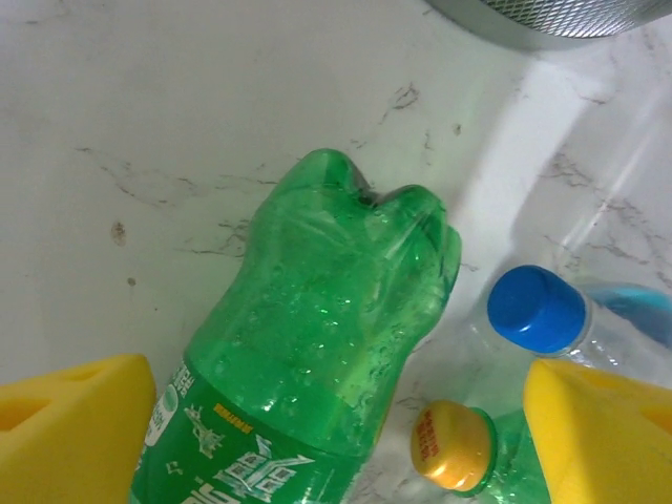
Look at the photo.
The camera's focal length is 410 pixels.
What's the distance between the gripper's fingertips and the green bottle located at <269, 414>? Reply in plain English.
The gap from the gripper tips to the green bottle located at <269, 414> is around 17 millimetres.
